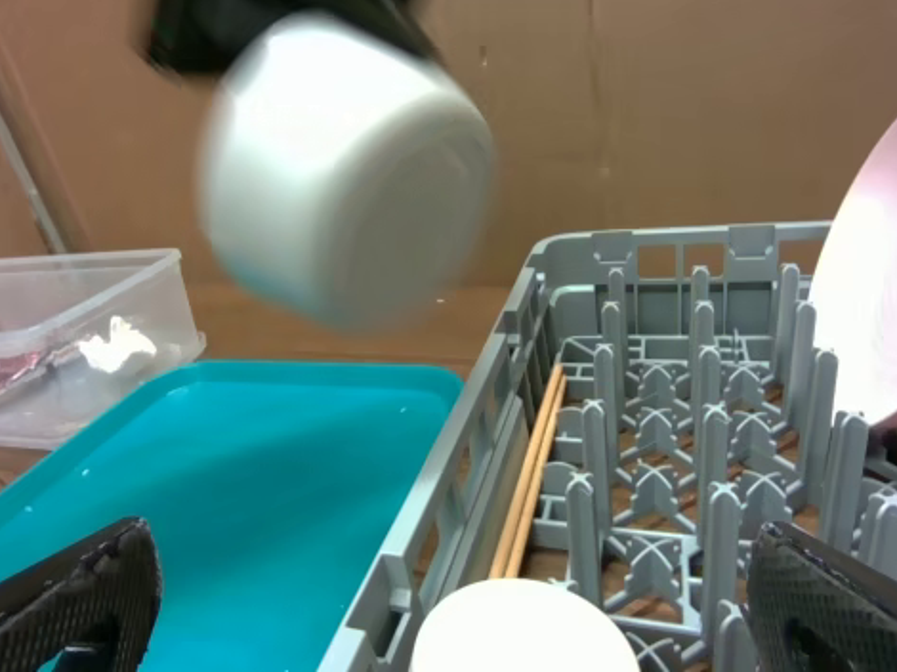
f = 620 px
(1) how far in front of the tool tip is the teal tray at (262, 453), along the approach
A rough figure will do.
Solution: 30 cm ahead.
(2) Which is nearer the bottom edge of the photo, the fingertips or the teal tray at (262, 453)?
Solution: The fingertips are nearer the bottom of the photo than the teal tray at (262, 453).
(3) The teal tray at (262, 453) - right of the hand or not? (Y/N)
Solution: N.
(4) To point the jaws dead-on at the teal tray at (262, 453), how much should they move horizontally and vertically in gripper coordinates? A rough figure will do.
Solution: It's 14 cm left and 20 cm down.
